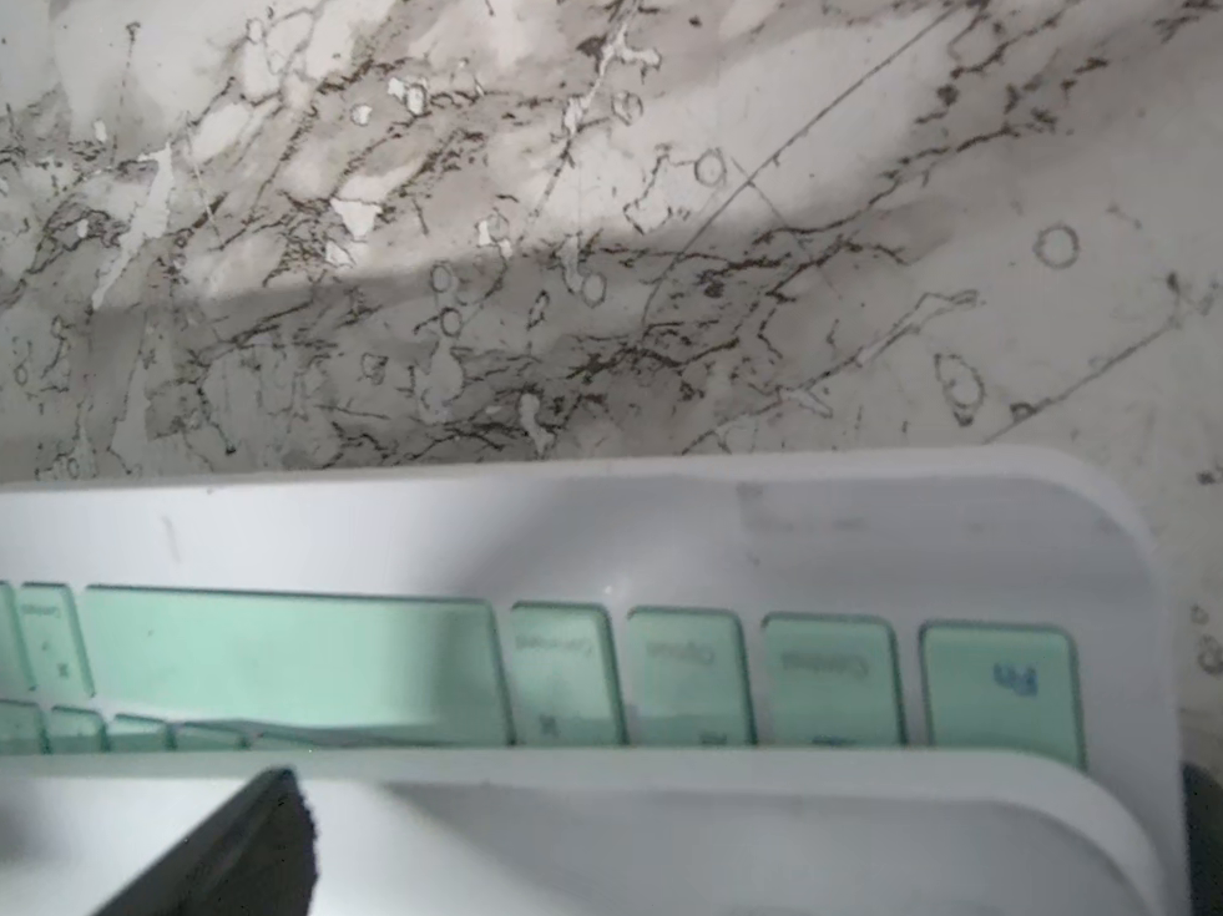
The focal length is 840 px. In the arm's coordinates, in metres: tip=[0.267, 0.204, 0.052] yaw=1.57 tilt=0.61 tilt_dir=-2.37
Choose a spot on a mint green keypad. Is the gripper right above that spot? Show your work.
Mint green keypad: at (830, 669)
Going straight down, the gripper lands at: (737, 822)
Gap right in the image ~ 0.008 m
Gap up in the image ~ 0.015 m
Image right, in the arm's axes = (cos(yaw), sin(yaw)) = (cos(1.57), sin(1.57)) = (0.001, 1.000)
Image up, in the arm's axes = (-sin(yaw), cos(yaw)) = (-1.000, 0.001)
Move = gap right * image right + gap up * image up = 0.008 * (0.001, 1.000) + 0.015 * (-1.000, 0.001) = (-0.015, 0.008) m
Goal = tip + move = (0.267, 0.204) + (-0.015, 0.008) = (0.252, 0.212) m
Distance to move = sqrt((-0.015)**2 + 0.008**2) = 0.017 m
Lined up (within 0.02 m)? 0.017 < 0.02, so yes
